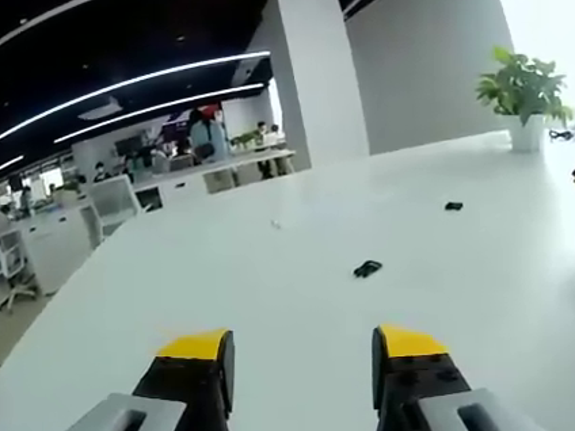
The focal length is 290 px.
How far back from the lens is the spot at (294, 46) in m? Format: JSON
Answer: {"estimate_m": 2.11}
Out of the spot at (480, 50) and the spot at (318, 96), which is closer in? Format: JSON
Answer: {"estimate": "spot at (480, 50)"}
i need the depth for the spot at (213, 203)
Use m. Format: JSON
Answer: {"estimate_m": 0.57}
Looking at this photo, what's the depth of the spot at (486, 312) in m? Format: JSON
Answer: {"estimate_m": 0.13}
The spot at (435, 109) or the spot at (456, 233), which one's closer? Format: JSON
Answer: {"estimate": "spot at (456, 233)"}
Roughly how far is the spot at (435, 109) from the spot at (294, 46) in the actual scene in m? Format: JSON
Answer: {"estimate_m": 1.31}
